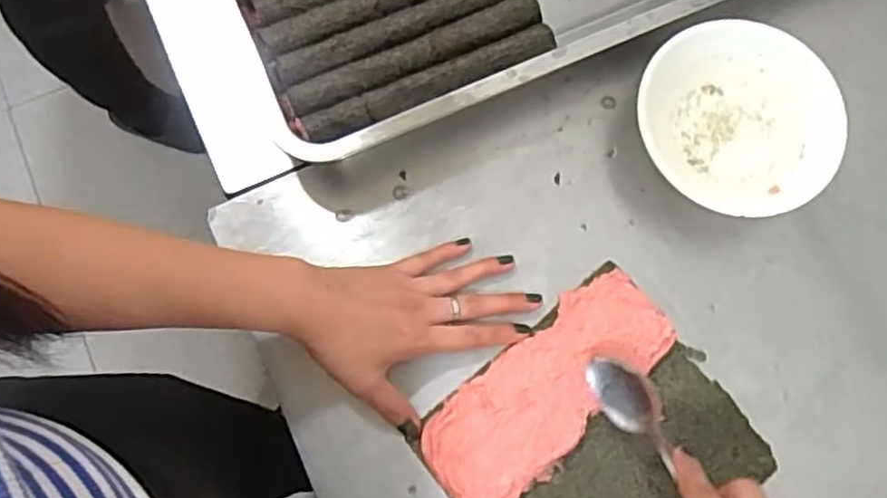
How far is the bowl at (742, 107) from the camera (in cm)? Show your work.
Edges: (637, 119), (847, 119)
Physical span ≈ 15.8 cm
Span in the image = 847 − 637 = 210 px
Focal length ≈ 700 px
Depth = focal length × physical span / span in the image = 700 × 15.8 / 210 = 52.7 cm
